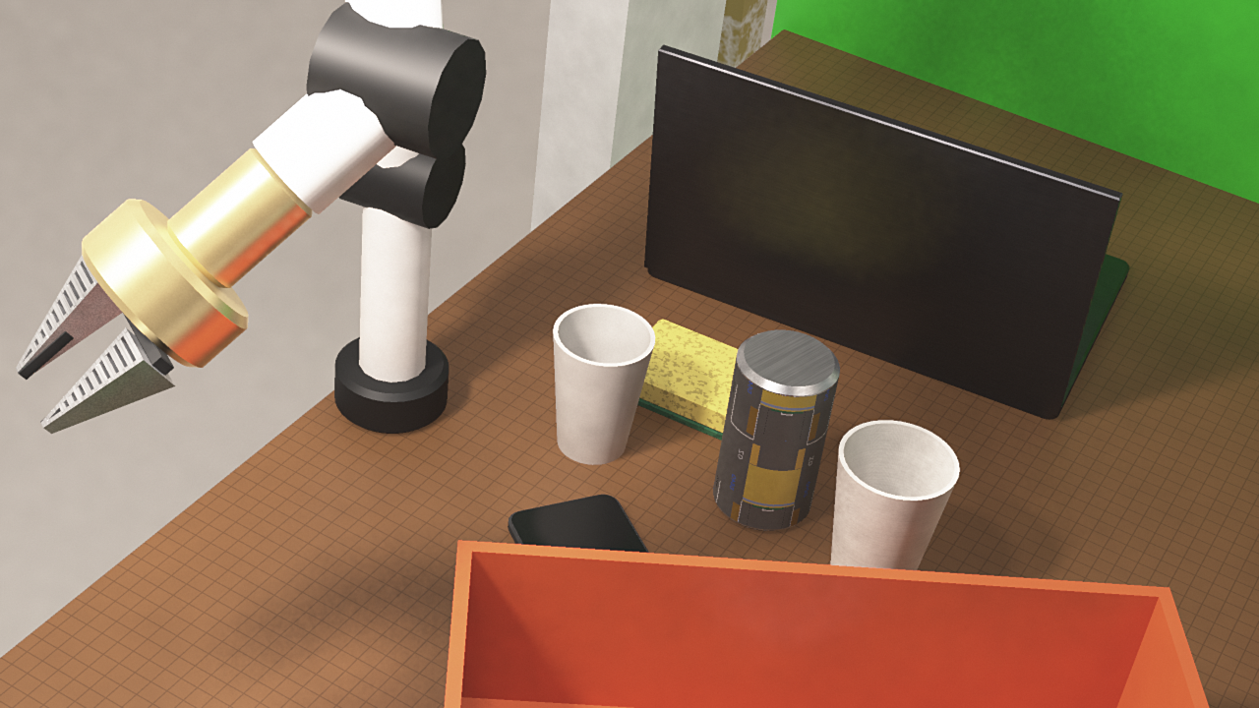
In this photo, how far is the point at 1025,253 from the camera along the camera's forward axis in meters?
1.306

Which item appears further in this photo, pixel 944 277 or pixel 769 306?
pixel 769 306

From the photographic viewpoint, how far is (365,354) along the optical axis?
4.238ft

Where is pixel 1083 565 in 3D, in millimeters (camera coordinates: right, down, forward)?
(299, 140, 1275)

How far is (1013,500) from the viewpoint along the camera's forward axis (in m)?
1.321

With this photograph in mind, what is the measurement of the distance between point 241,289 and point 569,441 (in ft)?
5.308

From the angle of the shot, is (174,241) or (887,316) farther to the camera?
(887,316)

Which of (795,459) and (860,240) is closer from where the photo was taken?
(795,459)

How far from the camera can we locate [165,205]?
2.970 meters

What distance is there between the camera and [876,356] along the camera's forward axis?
1429 mm

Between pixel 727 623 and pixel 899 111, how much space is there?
75.9 cm

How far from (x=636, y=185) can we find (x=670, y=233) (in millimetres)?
151

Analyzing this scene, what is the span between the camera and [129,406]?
2589mm

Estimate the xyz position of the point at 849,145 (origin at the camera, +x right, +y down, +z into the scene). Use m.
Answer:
(0.149, -0.142, 1.315)

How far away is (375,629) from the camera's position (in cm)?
116.4

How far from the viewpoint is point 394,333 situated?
50.08 inches

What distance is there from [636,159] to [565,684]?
24.10 inches
